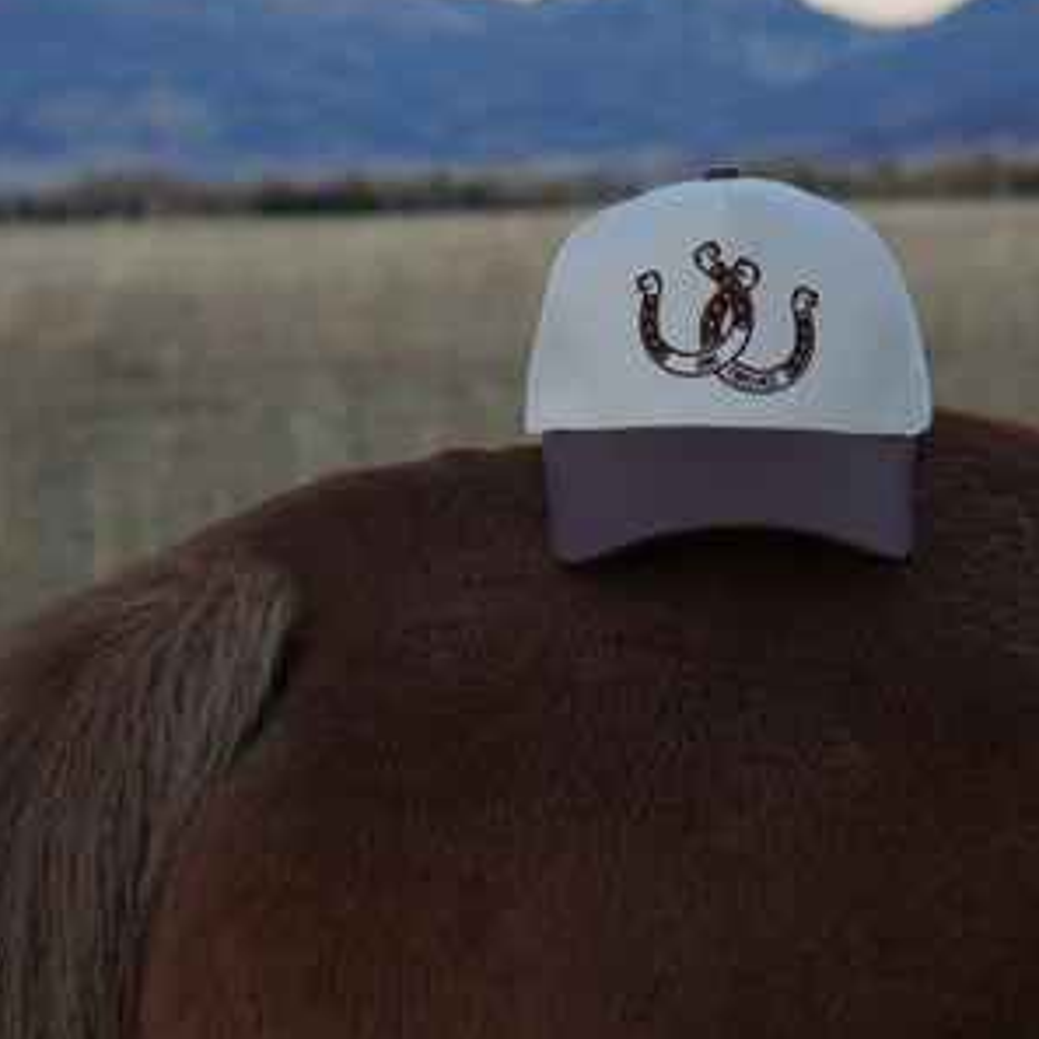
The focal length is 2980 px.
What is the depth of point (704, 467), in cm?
133.3
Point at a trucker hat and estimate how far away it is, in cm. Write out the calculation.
Position in the image: (729, 372)
Edge pixels: (533, 362), (928, 383)
Apparent size = sqrt((928 - 533)**2 + (383 - 362)**2) = 396 px
Physical size ~ 18.1 cm
Depth = focal length * physical size / apparent size = 2980 * 18.1 / 396 = 136.2 cm
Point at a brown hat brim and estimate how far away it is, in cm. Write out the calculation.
Position in the image: (729, 488)
Edge pixels: (547, 484), (914, 488)
Apparent size = sqrt((914 - 547)**2 + (488 - 484)**2) = 367 px
Physical size ~ 16.4 cm
Depth = focal length * physical size / apparent size = 2980 * 16.4 / 367 = 133.2 cm
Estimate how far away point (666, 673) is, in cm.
126.8
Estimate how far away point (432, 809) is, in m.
1.23
